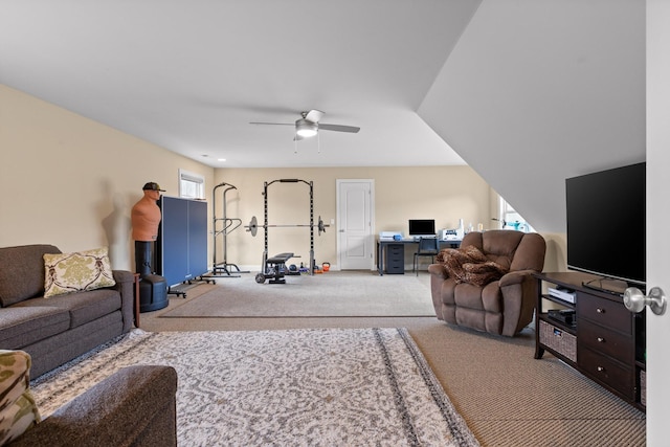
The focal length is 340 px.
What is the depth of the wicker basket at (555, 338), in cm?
247.5
